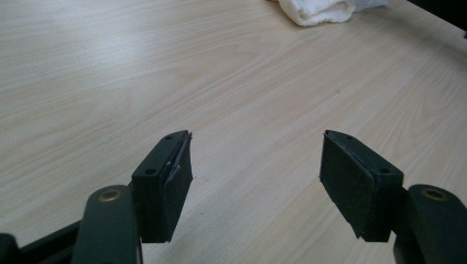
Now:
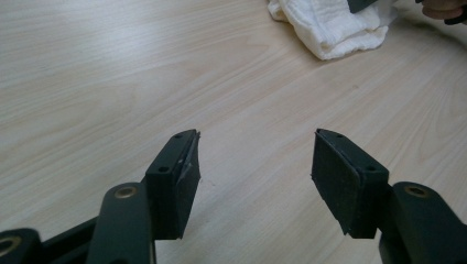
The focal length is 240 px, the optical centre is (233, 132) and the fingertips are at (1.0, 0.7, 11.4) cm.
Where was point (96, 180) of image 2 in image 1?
[95, 177]
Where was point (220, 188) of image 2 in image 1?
[213, 185]
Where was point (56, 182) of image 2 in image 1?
[57, 178]
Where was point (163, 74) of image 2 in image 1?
[158, 79]
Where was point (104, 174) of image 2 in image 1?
[103, 171]
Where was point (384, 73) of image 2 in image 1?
[363, 79]
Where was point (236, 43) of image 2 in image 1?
[226, 51]
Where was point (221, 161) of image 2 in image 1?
[214, 159]
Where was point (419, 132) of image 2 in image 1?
[395, 132]
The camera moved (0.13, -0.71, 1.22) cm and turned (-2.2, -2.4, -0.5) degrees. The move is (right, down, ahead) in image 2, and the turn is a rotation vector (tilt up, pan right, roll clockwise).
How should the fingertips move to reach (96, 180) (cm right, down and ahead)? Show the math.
Same point in image 1: (95, 177)
Lens distortion: small
Without the rotation = (95, 177) rotated by (2.2, 2.4, 0.5) degrees = (109, 165)
Parallax in y = 165 - 180 = -15 px
Pixels from centre = 165 - 132 = 33 px
Depth = (focal length · move down - pixels from centre · move ahead) / parallax = (240 · (-0.71) - 33 · 1.22) / (-15) = (-170.4 - 40.26) / (-15) = -210.66 / (-15) = 14.0 cm
Right of the camera = (x - centre x) · depth / focal length = (96 - 233) · 14.0 / 240 = -8.0 cm
Down from the camera = (y - centre y) · depth / focal length = (180 - 132) · 14.0 / 240 = 2.8 cm
Offset = (right, down, depth) - fingertips = (-8.0, 2.8, 14.0) - (1.0, 0.7, 11.4) = (-9.0, 2.1, 2.6) cm
If I closed now, would that point be between the fingertips? no
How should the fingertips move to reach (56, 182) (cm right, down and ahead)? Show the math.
Same point in image 1: (57, 178)
Lens distortion: small
Without the rotation = (57, 178) rotated by (2.2, 2.4, 0.5) degrees = (73, 166)
Parallax in x = 73 - 56 = 17 px
Pixels from centre = 73 - 233 = -160 px
Depth = (focal length · move right - pixels from centre · move ahead) / parallax = (240 · 0.13 - (-160) · 1.22) / 17 = (31.2 - (-195.2)) / 17 = 226.4 / 17 = 13.3 cm
Right of the camera = (x - centre x) · depth / focal length = (56 - 233) · 13.3 / 240 = -9.8 cm
Down from the camera = (y - centre y) · depth / focal length = (182 - 132) · 13.3 / 240 = 2.8 cm
Offset = (right, down, depth) - fingertips = (-9.8, 2.8, 13.3) - (1.0, 0.7, 11.4) = (-10.8, 2.1, 1.9) cm
If I closed now, would that point be between the fingertips? no
